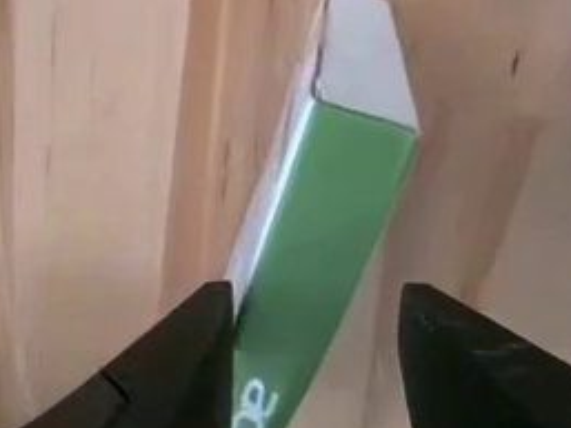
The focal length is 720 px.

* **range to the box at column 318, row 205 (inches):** 3.8
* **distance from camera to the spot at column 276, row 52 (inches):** 6.8
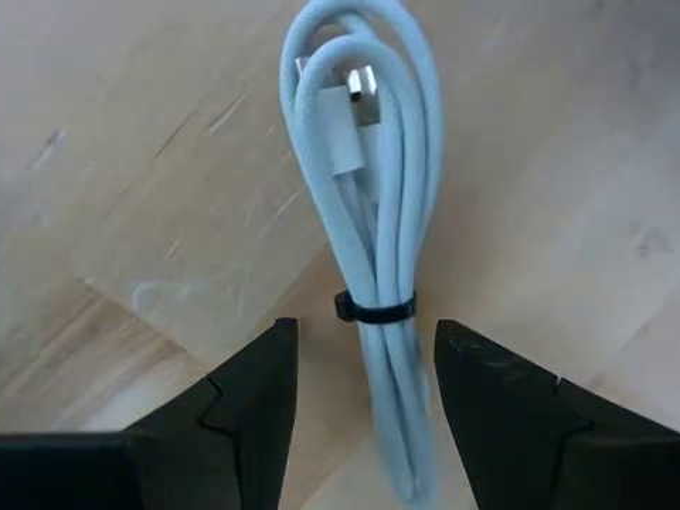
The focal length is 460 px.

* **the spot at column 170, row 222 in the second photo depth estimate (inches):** 3.9
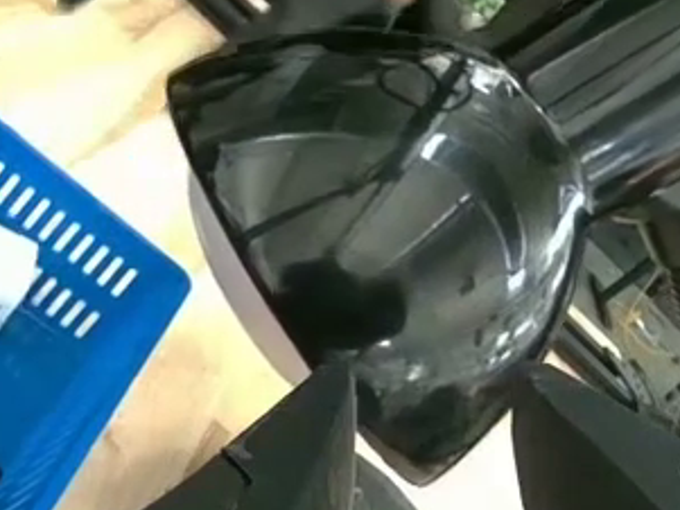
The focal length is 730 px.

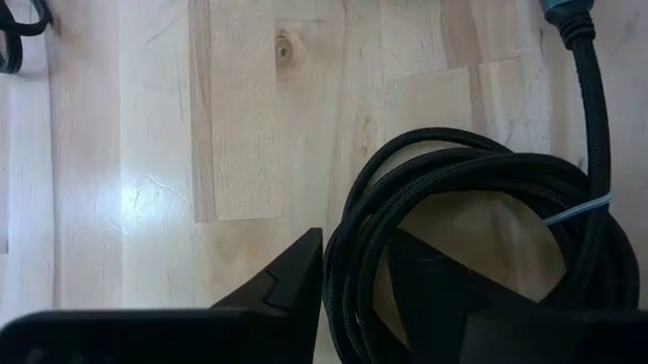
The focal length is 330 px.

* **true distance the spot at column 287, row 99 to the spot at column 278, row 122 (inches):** 0.4
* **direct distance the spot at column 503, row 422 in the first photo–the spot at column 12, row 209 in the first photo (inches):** 6.4
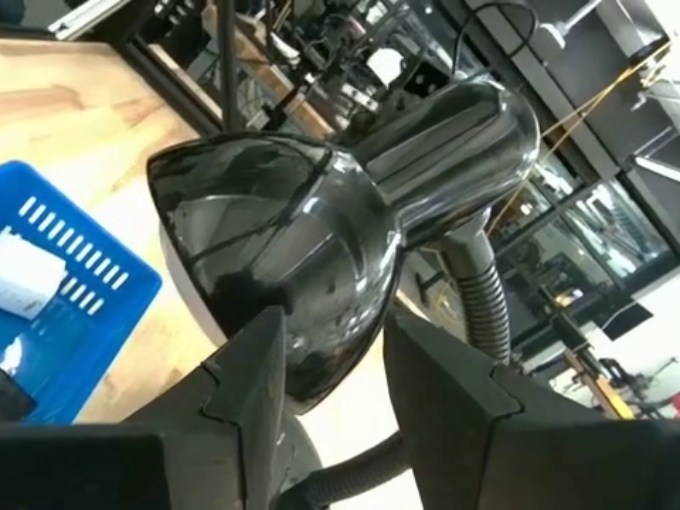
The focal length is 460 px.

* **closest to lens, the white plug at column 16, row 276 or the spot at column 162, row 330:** white plug at column 16, row 276
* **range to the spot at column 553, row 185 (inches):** 181.2
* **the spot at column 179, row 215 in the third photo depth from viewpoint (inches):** 17.4
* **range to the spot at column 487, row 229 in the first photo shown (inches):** 7.6
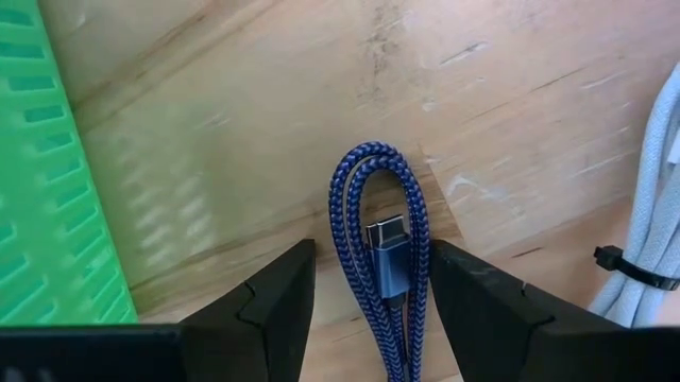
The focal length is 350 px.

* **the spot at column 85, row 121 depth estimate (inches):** 3.8
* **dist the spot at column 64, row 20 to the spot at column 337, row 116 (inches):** 2.9
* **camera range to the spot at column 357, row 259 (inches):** 4.0
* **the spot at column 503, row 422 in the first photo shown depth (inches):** 2.9
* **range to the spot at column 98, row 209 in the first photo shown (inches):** 7.8
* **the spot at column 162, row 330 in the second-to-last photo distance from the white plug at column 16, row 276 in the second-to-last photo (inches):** 4.9
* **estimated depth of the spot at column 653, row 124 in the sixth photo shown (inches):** 3.4
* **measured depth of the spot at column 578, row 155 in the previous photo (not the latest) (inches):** 169.6
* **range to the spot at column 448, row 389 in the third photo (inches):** 6.4
